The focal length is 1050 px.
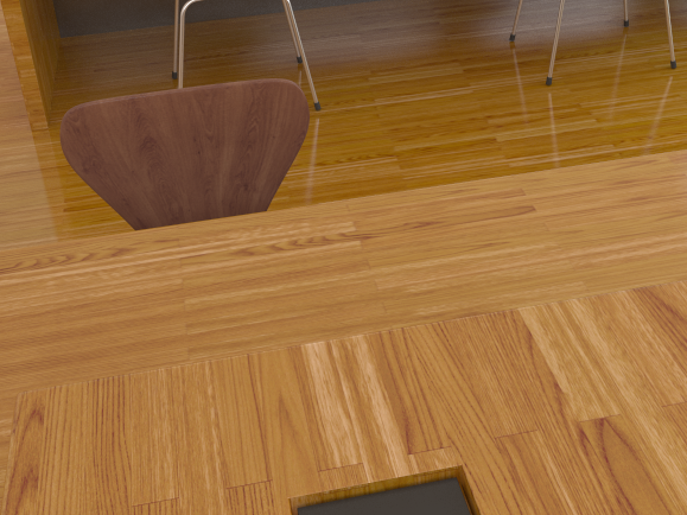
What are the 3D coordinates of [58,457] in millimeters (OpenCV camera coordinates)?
(-154, 108, 586)

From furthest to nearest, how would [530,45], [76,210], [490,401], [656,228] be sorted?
1. [530,45]
2. [76,210]
3. [656,228]
4. [490,401]

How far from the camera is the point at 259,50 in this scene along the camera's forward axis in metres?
3.52

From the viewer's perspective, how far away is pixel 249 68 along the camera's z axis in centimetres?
340

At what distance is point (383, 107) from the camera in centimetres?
311

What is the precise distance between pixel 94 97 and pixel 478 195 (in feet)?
6.78

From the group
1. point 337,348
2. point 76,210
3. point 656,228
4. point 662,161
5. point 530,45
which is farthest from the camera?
point 530,45

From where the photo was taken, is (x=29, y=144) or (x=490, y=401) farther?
(x=29, y=144)

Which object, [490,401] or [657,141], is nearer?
[490,401]

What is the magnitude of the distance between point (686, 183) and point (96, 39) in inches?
105

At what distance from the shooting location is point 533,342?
640mm

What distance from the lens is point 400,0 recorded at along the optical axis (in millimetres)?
3835

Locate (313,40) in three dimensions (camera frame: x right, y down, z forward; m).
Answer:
(-0.10, -0.74, 3.56)

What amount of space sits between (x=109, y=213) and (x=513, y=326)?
7.13 feet

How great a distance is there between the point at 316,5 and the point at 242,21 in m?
0.28

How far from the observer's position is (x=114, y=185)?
169cm

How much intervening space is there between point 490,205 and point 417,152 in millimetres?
1403

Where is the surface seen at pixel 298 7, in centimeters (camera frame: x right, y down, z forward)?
(-17, -91, 381)

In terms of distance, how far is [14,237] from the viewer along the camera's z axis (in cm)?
263

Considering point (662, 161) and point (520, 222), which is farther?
point (662, 161)

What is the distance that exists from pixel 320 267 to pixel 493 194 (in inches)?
11.6

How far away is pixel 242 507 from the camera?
548mm

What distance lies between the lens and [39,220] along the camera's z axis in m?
2.70
